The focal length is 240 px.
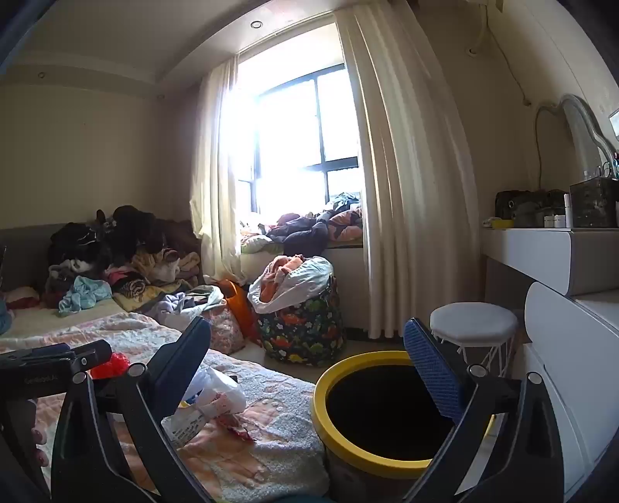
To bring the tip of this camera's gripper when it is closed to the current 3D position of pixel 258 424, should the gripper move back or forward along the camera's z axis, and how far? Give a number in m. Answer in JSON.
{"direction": "forward", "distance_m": 0.142}

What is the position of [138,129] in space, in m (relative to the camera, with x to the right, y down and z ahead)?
(-2.010, -1.478, 1.976)

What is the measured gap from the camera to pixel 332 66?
204.3 centimetres

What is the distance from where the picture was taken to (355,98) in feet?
3.945

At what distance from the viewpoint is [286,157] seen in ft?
8.084

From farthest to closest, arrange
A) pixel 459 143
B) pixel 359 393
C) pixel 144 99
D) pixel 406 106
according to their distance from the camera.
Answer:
pixel 144 99, pixel 406 106, pixel 459 143, pixel 359 393

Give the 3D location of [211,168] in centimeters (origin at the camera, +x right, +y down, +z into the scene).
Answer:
(-81.6, -71.5, 178.1)

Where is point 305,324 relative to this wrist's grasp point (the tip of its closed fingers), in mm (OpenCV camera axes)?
(-15, 325, 1054)

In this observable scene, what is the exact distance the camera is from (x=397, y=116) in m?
1.144

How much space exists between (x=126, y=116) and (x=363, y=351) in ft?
10.936

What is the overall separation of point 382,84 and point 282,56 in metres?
1.427

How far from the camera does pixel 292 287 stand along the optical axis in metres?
1.182

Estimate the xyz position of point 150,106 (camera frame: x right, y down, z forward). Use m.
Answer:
(-1.983, -1.851, 2.050)

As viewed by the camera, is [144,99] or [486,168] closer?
[486,168]

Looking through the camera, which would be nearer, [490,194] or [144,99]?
[490,194]

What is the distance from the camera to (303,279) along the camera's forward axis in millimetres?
1194

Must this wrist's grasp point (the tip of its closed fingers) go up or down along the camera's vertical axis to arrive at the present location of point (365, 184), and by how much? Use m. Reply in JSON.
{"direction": "up", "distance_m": 0.416}

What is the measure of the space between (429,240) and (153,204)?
270.9 centimetres

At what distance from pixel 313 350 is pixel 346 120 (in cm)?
208.6

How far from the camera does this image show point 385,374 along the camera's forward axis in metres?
0.368

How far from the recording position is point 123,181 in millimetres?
1908

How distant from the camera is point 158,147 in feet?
7.401

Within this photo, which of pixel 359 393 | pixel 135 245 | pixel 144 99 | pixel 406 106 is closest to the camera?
pixel 359 393

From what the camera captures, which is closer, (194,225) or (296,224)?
(296,224)

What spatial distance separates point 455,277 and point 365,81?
4.196 ft

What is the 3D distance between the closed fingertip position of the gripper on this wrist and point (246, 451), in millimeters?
245

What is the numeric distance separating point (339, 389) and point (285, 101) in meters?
2.922
